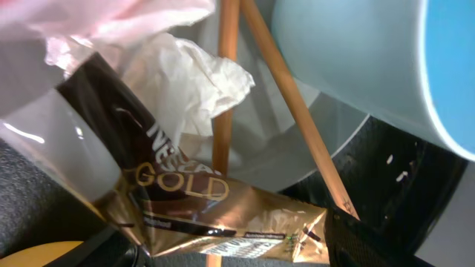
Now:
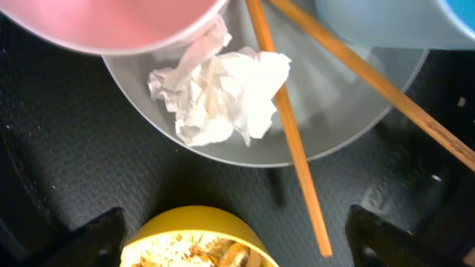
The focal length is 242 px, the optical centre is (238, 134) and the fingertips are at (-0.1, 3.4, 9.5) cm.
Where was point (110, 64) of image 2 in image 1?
out of view
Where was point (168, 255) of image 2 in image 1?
out of view
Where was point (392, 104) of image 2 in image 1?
[318, 167]
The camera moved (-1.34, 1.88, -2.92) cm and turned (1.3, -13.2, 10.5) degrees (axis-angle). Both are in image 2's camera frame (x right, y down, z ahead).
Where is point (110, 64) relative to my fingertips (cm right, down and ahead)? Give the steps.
Match in image 1: out of view, so can't triangulate
Depth: about 12.4 cm
Right of the camera = (x - centre x) * depth / focal length = (110 - 238) * 12.4 / 242 = -6.6 cm
Down from the camera = (y - centre y) * depth / focal length = (64 - 134) * 12.4 / 242 = -3.6 cm
From the fingertips = (right, down, depth) - fingertips = (-6.6, -3.6, 12.4) - (-0.1, 3.4, 9.5) = (-6.5, -7.0, 2.9) cm
Would the fingertips close on that exact spot? no
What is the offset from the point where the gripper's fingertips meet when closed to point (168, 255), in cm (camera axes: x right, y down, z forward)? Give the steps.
Match in image 1: out of view, so can't triangulate
Depth: about 16.5 cm
Right of the camera: about -4.8 cm
Down from the camera: about 8.4 cm
From the fingertips = (right, down, depth) - fingertips = (-4.8, 8.4, 16.5) - (-0.1, 3.4, 9.5) = (-4.7, 5.0, 7.0) cm
Would the fingertips close on that exact spot? no
